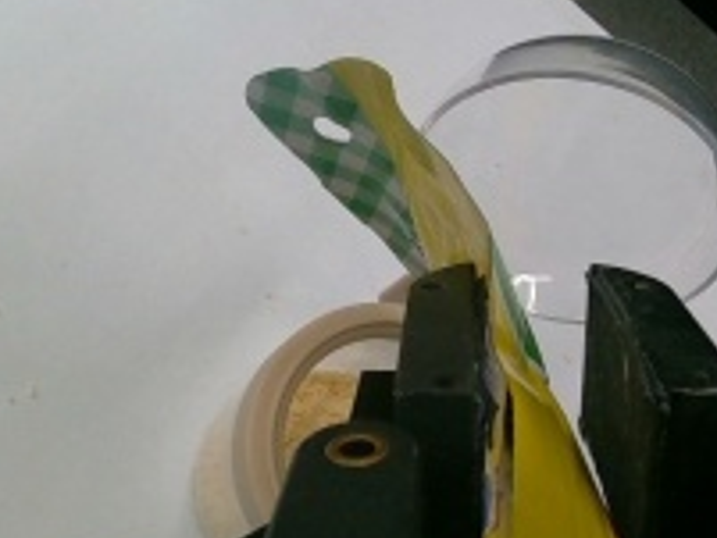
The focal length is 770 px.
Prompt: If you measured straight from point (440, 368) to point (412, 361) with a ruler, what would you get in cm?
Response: about 0.4 centimetres

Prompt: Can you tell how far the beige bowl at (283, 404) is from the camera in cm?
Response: about 19.9 centimetres

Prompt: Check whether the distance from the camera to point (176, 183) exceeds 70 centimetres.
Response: no

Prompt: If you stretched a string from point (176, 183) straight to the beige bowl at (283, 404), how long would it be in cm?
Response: about 13.7 centimetres

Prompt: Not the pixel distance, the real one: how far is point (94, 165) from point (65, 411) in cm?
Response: about 9.2 centimetres

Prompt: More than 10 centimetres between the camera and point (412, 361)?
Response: no

